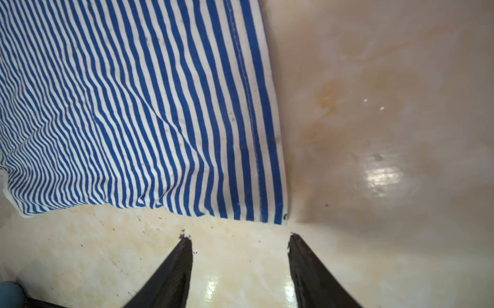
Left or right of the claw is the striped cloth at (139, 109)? left
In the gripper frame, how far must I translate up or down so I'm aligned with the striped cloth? 2.1 in up
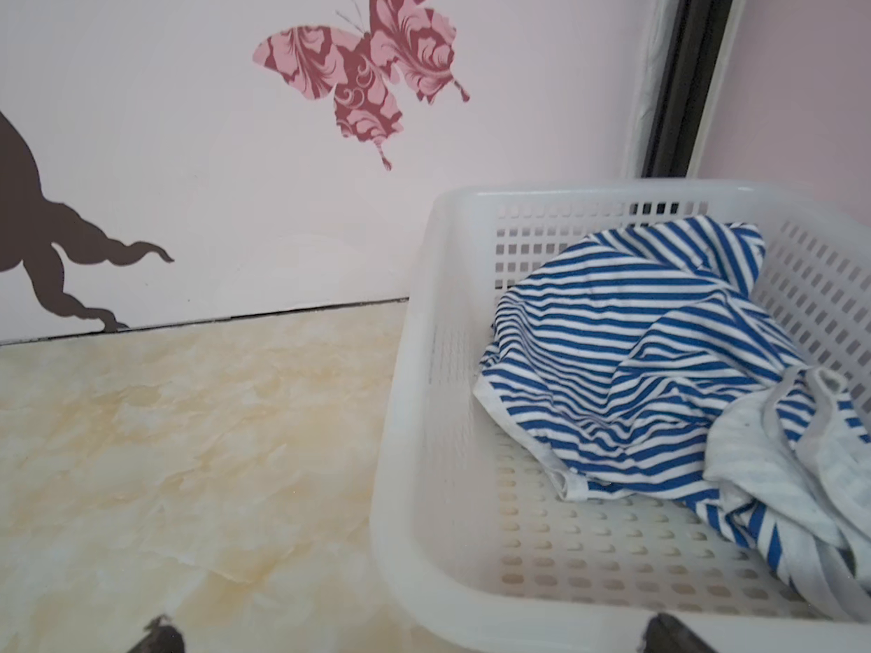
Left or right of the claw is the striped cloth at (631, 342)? right
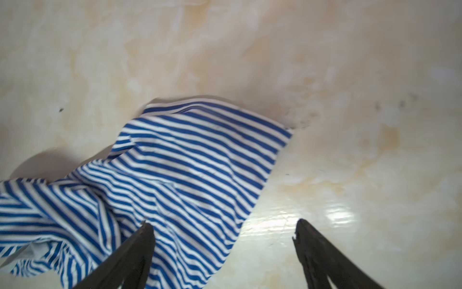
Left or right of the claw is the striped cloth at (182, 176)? left
